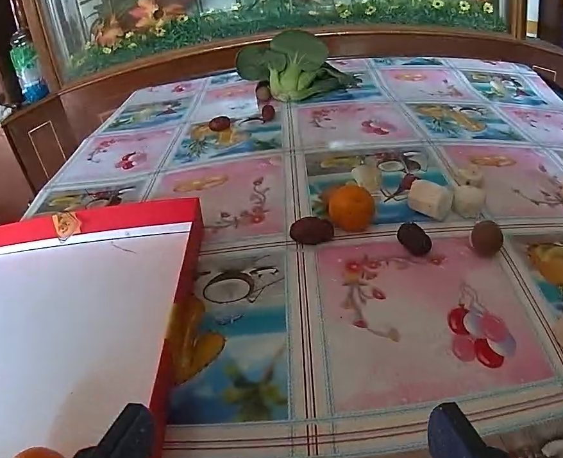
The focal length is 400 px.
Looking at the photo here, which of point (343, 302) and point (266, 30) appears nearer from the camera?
point (343, 302)

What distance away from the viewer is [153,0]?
3.911 ft

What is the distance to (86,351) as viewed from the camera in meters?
0.21

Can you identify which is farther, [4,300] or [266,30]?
[266,30]

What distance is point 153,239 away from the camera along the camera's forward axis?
30.0cm

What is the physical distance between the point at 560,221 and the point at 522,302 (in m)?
0.12

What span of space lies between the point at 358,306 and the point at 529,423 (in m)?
0.12

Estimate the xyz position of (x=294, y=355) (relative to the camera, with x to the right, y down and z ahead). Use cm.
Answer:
(0.7, 6.7, 20.2)

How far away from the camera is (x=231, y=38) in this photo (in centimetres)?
129.0

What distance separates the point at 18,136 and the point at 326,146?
1364 mm

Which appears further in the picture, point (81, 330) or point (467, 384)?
point (81, 330)

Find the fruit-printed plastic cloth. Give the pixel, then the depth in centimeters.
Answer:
(422, 331), 20.3 centimeters

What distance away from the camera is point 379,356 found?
194 mm

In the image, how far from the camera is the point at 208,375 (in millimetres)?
197

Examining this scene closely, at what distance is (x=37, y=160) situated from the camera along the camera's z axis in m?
1.33

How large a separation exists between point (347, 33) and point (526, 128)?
0.98m

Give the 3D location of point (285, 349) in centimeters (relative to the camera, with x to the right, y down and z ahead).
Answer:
(0.2, 6.4, 20.6)

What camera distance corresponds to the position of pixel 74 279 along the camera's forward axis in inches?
10.59

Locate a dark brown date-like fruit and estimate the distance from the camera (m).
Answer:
(311, 231), 0.270 m
